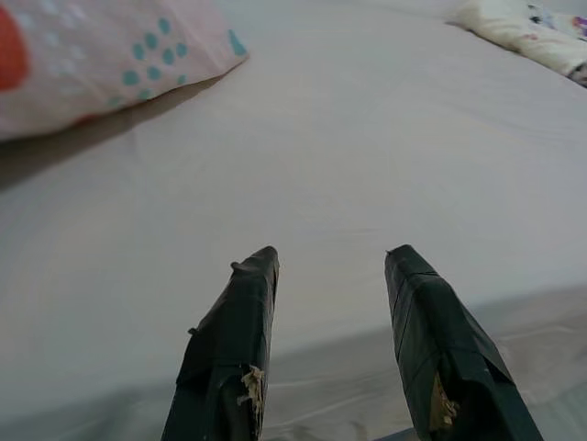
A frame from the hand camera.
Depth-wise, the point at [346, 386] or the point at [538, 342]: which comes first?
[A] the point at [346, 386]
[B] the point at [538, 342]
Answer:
[A]
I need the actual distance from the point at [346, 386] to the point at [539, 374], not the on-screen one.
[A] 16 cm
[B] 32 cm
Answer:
[B]
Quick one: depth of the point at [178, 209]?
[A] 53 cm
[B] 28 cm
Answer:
[B]
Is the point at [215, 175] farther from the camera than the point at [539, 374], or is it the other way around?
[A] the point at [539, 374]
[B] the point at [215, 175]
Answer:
[A]
